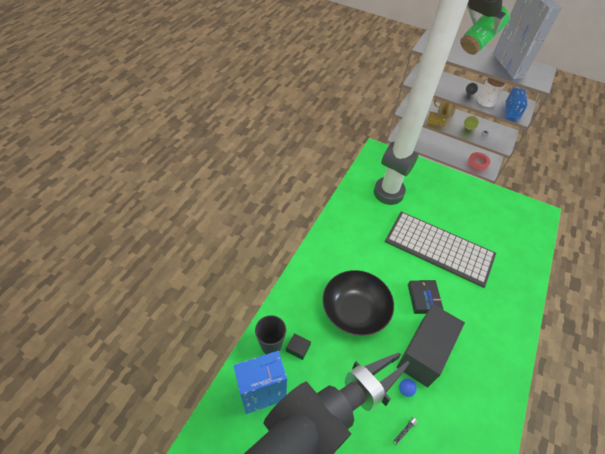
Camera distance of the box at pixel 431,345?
About 933 mm
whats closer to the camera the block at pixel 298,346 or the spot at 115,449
The block at pixel 298,346
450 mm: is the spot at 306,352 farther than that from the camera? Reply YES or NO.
YES
